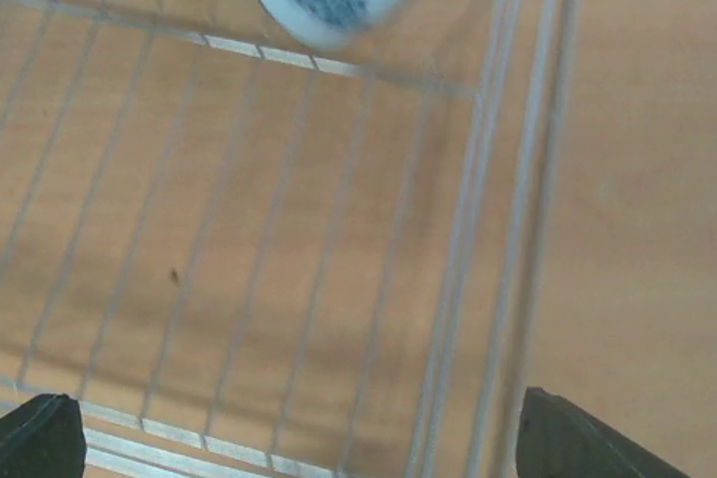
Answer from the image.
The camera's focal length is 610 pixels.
Prompt: Should you shift left or right to be lined up with the dish rack located at (176,219)? Reply in plain English.
Response: For the dish rack located at (176,219), it's left.

Prompt: Tell me how much farther the gripper must advance to line up with the dish rack located at (176,219). Reply in plain English.
Response: Looks like 214 mm.

